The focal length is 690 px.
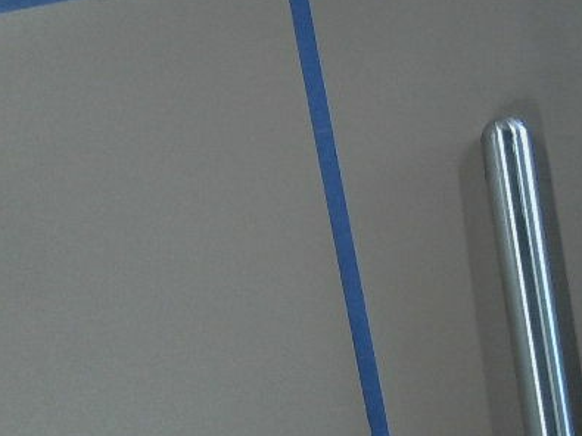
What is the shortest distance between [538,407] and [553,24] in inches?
7.72

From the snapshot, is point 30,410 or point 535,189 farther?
point 30,410

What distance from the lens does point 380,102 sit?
0.354m

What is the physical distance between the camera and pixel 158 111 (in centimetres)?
36.3

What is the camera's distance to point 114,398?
36.9 centimetres

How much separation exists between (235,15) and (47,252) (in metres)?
0.157

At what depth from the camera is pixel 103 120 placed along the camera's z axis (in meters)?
0.365

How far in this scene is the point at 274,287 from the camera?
36.1cm

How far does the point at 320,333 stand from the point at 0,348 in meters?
0.168

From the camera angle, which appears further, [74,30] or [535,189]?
[74,30]

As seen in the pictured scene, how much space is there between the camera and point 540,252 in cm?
33.2

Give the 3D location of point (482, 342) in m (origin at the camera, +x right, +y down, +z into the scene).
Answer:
(0.101, 0.066, 0.354)

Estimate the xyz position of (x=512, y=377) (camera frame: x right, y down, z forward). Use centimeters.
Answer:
(11.7, 8.5, 35.3)

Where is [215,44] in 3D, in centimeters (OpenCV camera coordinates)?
(-3.8, -8.9, 36.0)

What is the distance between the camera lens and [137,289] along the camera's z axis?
0.366 meters

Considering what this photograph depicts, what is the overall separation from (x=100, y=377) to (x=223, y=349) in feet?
0.217

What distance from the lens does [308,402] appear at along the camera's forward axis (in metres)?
0.361

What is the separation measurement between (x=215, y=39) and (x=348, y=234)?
0.398ft

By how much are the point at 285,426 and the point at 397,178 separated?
14.4cm

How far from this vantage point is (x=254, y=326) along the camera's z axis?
0.362 metres
